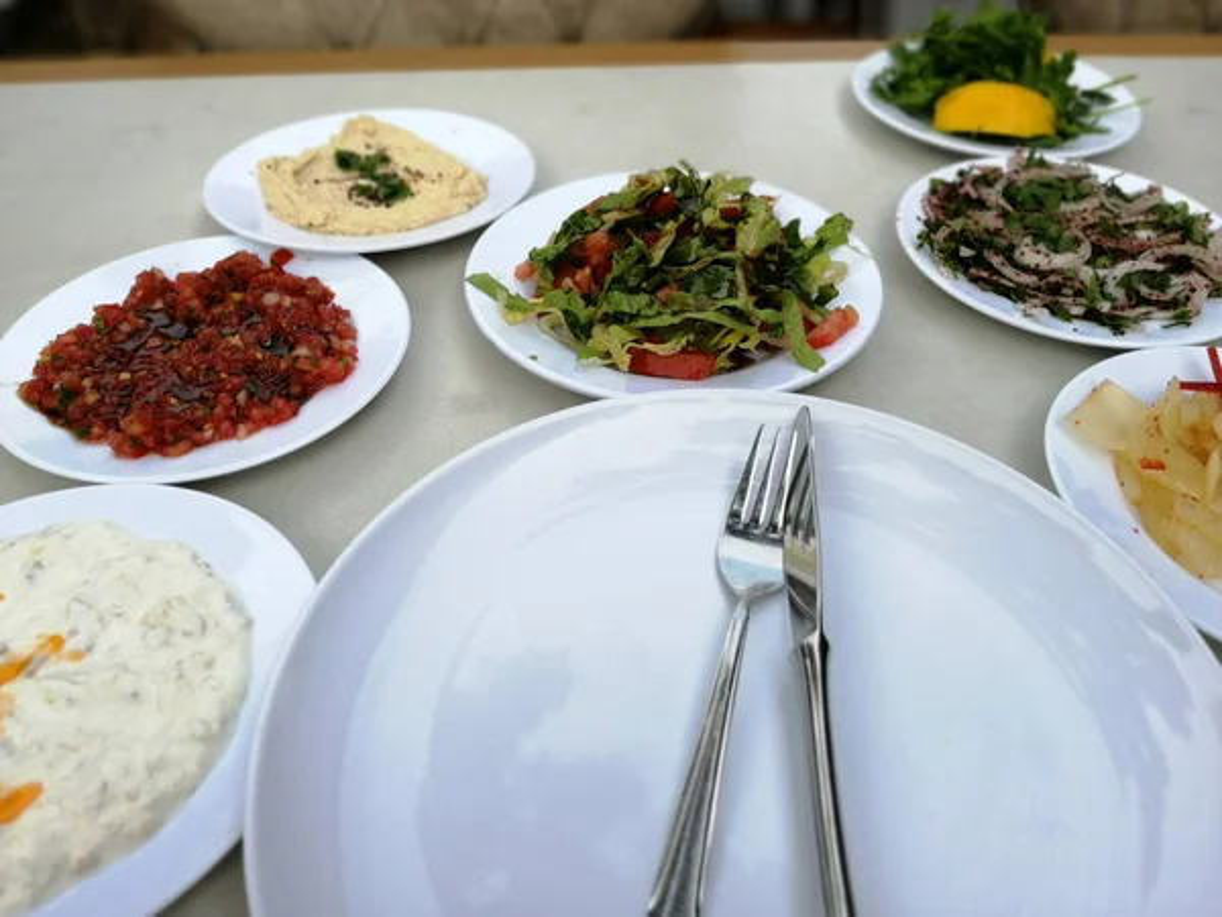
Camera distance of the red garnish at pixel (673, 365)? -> 51.1cm.
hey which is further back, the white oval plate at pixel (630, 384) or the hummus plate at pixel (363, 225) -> The hummus plate.
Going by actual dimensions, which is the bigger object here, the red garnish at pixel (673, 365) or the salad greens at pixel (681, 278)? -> The salad greens.
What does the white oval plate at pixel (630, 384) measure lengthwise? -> 18.3cm.
